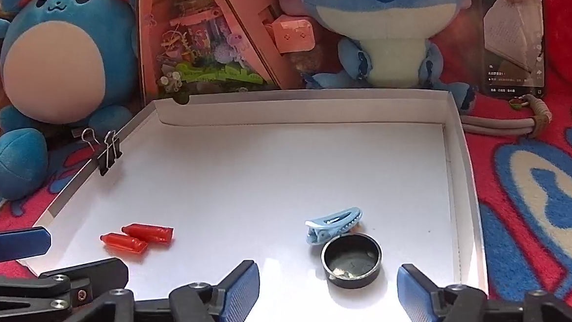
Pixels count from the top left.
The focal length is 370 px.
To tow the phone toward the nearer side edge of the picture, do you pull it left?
No.
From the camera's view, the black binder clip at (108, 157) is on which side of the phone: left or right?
Left.
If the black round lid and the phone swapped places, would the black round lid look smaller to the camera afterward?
Yes.
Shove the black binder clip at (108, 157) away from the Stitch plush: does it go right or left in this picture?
Left.
